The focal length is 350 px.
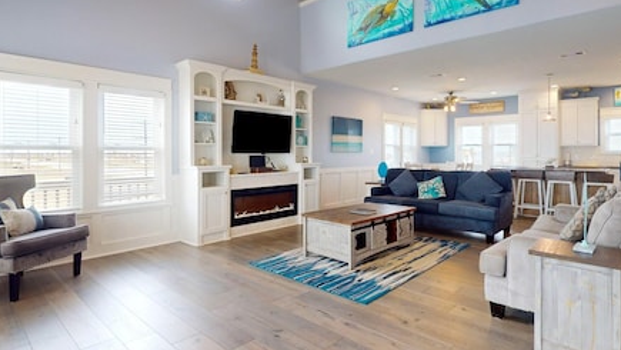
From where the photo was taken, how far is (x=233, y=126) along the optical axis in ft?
17.8

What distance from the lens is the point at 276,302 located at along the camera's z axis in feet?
9.83

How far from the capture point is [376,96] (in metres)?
8.13

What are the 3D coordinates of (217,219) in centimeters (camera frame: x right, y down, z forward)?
(-124, 59, 505)

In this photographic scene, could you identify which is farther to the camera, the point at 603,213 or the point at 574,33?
the point at 574,33

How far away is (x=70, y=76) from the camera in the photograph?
4.13m

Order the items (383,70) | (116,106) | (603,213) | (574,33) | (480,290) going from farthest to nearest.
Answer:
(383,70), (116,106), (574,33), (480,290), (603,213)

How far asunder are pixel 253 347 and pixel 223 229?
2.92 metres

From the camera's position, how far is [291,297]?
10.1ft

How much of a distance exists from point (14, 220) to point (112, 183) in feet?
3.94

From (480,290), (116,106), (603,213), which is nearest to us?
(603,213)

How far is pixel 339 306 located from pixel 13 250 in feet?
8.81

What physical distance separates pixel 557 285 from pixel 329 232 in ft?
7.46

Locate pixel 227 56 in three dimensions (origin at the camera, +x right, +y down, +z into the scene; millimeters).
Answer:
(-1256, -1860, 5493)

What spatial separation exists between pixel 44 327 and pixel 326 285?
2086 millimetres

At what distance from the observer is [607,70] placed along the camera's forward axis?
212 inches

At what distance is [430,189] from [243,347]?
3.99m

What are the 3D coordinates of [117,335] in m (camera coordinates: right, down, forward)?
(-1.29, 1.07, 2.60)

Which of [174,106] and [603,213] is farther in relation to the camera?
[174,106]

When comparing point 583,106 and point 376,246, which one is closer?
point 376,246

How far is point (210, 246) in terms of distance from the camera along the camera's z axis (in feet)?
15.8

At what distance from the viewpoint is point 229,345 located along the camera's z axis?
239 centimetres

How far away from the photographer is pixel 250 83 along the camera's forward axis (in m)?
5.76
